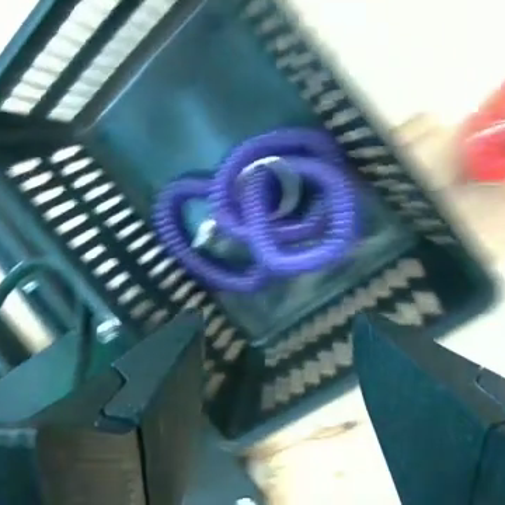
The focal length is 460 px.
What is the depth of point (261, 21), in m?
0.152
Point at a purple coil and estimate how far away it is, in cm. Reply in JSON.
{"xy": [298, 244], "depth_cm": 17.3}
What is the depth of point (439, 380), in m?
0.069
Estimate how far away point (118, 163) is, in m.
0.203
